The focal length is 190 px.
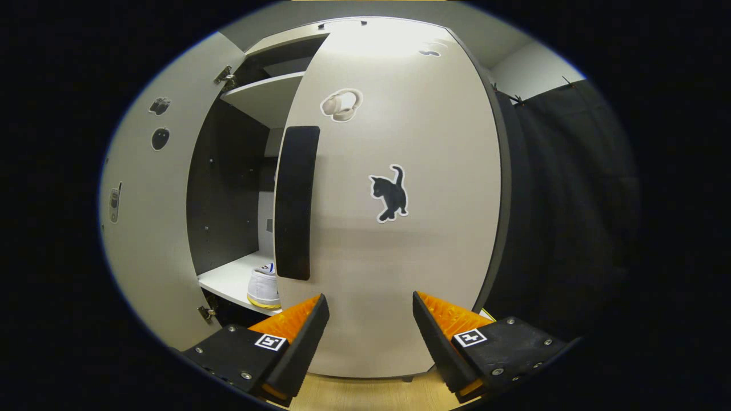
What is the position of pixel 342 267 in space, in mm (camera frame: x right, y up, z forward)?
(-26, -71, 188)

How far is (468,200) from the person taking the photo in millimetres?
184

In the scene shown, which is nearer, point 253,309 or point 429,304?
point 429,304

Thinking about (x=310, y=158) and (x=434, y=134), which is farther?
(x=434, y=134)

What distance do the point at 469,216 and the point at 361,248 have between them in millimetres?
128

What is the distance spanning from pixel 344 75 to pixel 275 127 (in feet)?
1.437

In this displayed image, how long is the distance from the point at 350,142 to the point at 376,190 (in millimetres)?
63

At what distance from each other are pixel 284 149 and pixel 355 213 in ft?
0.319

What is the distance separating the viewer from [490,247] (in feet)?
0.617

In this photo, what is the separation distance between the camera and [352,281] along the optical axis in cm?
19.0

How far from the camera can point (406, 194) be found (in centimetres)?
18.3

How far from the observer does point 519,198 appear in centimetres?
64.8

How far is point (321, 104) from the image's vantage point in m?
0.173

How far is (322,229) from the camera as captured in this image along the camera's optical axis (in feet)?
0.603

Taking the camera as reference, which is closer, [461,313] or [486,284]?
[461,313]

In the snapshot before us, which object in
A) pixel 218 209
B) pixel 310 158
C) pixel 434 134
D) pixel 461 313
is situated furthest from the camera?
pixel 218 209

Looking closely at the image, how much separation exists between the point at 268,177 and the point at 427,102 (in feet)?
1.891

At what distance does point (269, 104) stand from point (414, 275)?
51.1cm

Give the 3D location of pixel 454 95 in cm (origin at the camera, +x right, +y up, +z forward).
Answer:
(11.6, 17.2, 17.5)

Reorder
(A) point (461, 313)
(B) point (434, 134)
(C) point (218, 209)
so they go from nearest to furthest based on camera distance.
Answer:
(A) point (461, 313), (B) point (434, 134), (C) point (218, 209)

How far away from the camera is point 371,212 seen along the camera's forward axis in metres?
0.184

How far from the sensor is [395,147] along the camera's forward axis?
0.589 ft

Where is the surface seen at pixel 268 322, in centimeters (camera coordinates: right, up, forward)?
(-6.5, -8.5, 8.5)
